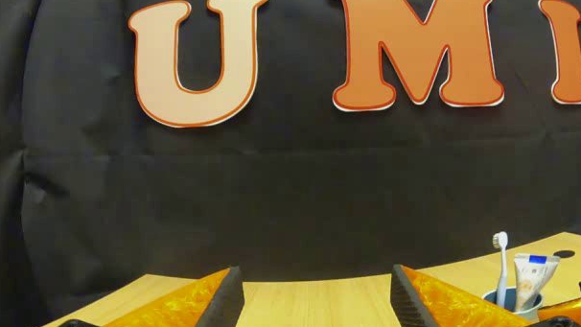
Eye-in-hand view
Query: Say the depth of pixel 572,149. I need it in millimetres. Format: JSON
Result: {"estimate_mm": 559}
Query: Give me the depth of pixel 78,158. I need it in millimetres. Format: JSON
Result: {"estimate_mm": 564}
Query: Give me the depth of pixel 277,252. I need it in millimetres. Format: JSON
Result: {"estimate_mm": 625}
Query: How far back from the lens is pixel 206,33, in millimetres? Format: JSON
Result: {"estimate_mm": 571}
